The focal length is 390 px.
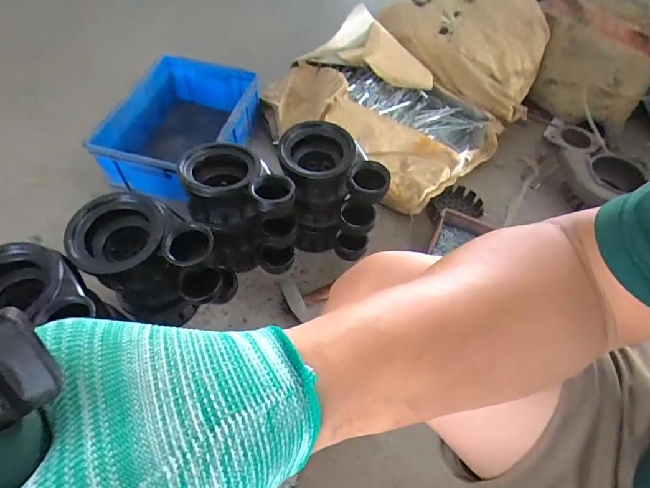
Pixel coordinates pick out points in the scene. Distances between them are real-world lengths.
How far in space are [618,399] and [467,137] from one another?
1.00 m

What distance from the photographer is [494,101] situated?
3.743ft

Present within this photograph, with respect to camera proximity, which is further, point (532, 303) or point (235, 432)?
point (532, 303)

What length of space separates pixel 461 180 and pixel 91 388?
1014mm

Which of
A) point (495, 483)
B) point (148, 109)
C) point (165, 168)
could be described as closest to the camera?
point (495, 483)

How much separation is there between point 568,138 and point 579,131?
50mm

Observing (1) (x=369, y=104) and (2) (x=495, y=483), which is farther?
(1) (x=369, y=104)

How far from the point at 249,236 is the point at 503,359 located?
0.63 m

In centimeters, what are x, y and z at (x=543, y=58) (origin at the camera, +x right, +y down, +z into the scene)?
(63.8, -54.2, 113.8)

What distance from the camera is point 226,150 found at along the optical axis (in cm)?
73.3

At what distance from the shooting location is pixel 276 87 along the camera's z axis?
3.845ft

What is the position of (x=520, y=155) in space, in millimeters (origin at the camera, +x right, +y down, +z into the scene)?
(586, -264, 1168)

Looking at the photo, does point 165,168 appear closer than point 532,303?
No

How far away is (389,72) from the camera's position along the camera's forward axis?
1135 mm

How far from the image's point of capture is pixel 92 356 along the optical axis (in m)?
0.12

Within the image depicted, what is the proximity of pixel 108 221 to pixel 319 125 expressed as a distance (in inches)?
15.97

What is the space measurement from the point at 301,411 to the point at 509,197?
1.05m

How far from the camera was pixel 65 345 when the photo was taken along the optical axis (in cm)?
12.8

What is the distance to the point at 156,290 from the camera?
0.68m

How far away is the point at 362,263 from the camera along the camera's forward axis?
361 mm

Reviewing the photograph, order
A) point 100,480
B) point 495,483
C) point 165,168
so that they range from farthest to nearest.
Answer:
point 165,168 → point 495,483 → point 100,480

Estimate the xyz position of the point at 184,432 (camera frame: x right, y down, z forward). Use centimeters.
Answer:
(-4.1, 5.5, 11.4)

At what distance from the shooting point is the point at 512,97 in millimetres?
1110
